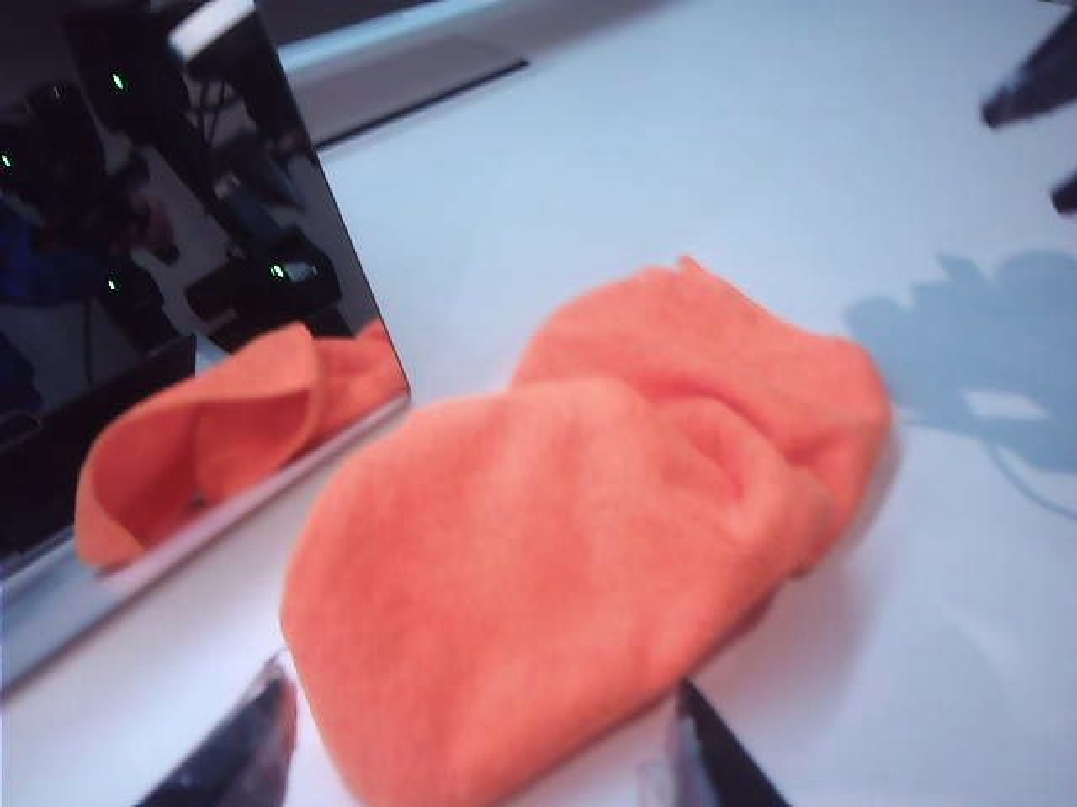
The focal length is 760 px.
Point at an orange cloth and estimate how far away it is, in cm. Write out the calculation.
Pixel: (514, 570)
Endpoints: (485, 396), (681, 675)
Apparent span = √((681 − 485)² + (675 − 396)²) = 341 px
True span ≈ 10.9 cm
Distance = focal length × true span / apparent span = 760 × 10.9 / 341 = 24.3 cm
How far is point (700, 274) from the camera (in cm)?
40.7
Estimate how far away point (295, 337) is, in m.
0.296
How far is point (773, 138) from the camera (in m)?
0.546
